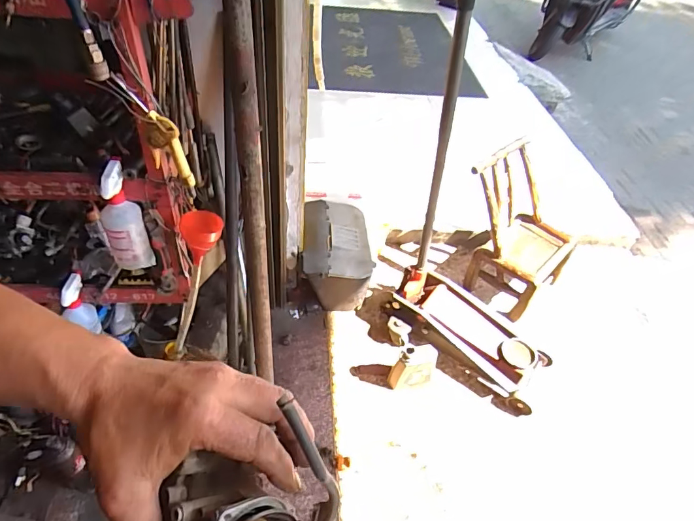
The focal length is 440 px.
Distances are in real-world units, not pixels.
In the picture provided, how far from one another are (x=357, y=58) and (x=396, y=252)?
1500mm

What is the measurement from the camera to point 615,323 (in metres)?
1.57

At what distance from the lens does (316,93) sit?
2.20m

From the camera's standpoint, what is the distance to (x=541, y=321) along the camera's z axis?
1562mm

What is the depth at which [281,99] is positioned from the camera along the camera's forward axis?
106.8 cm

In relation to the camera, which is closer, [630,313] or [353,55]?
[630,313]

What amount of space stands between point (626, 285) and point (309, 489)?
1371mm

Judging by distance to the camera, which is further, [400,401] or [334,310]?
[334,310]

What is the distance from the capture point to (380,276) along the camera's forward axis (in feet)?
5.31

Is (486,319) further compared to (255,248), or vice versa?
(486,319)

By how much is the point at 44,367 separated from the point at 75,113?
759 mm

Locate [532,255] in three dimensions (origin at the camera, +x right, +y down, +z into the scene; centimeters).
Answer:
(62.0, -1.6, 149.8)

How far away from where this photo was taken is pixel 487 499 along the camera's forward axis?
118.3cm

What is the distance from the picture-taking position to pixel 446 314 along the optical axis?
1.41 meters

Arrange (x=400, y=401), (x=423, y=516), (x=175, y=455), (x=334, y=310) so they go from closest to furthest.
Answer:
(x=175, y=455) → (x=423, y=516) → (x=400, y=401) → (x=334, y=310)

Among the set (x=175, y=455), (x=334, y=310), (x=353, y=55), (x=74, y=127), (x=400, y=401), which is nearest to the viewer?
(x=175, y=455)

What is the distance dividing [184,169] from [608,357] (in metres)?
1.44

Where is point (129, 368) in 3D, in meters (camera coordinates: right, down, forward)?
(-0.136, 0.067, 0.273)

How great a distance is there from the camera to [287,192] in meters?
1.25

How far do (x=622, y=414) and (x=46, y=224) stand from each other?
1677 millimetres

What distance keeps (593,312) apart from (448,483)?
83.4 cm

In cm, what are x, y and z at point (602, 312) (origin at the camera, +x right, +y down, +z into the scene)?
(90.8, 18.6, 159.9)

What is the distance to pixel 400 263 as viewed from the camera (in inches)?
67.77
